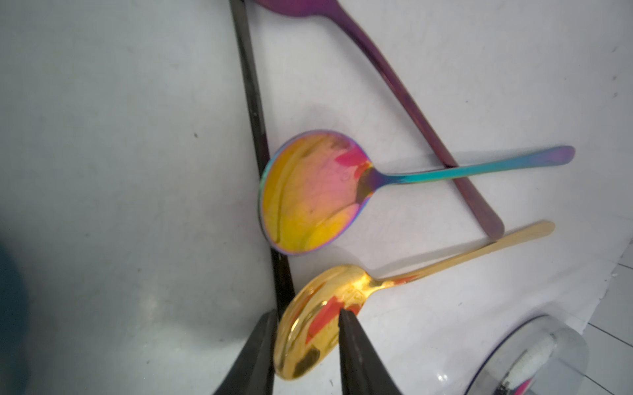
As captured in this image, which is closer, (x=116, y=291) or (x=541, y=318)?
(x=116, y=291)

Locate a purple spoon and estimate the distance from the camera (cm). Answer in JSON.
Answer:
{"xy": [410, 102], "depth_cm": 9.2}

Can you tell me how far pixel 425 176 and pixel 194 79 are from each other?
0.099 metres

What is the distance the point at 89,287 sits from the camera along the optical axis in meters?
0.070

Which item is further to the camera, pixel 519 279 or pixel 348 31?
pixel 519 279

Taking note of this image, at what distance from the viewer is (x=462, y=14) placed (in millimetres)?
92

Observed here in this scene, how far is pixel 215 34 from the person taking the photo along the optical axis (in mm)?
65

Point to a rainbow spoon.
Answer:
(309, 191)

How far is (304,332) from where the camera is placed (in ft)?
0.280

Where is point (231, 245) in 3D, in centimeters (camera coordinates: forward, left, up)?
(8.2, 2.8, -1.7)

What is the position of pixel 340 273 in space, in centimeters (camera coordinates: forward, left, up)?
(9.6, -1.4, -3.1)

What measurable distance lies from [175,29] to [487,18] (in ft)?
0.412

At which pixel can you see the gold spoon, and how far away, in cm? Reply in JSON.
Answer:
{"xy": [342, 294], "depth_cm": 9.5}

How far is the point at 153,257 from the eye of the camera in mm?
74

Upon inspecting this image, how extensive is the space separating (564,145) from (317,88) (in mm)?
178

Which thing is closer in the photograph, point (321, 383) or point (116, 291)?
point (116, 291)

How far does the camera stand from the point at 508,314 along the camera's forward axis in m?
0.175

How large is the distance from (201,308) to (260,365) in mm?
34

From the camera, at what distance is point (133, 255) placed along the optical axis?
7.2cm

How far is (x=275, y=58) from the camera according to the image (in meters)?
0.071
